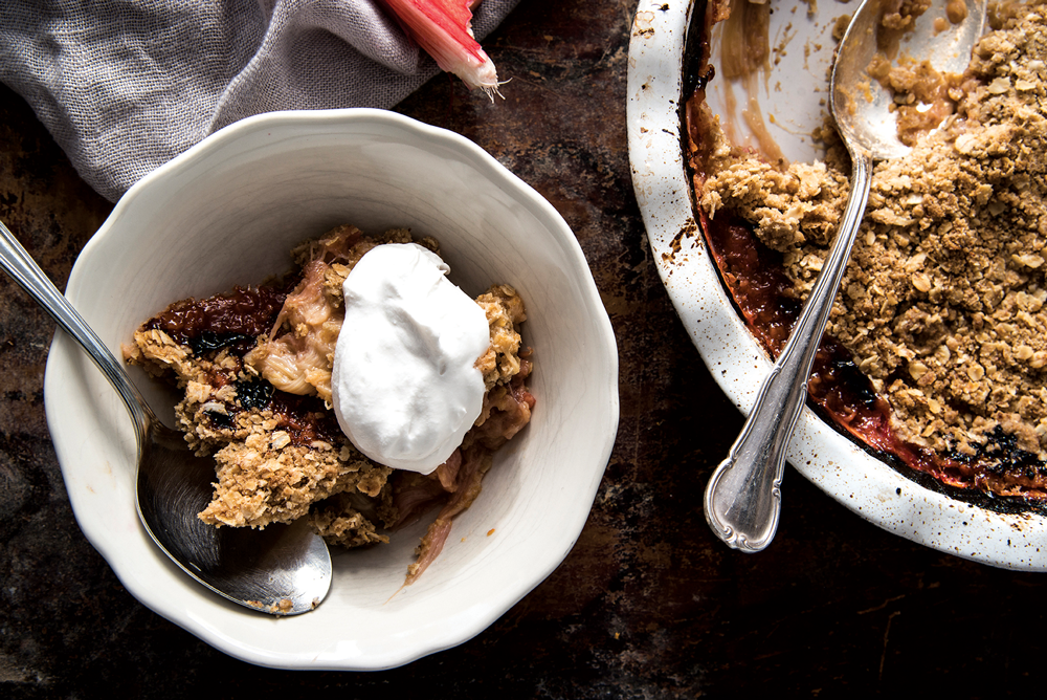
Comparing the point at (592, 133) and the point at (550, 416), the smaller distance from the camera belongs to the point at (550, 416).
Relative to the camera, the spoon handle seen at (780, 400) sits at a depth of 23.7 cm.
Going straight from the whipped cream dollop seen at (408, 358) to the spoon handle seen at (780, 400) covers 11.2 cm.
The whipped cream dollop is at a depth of 21.2 cm.
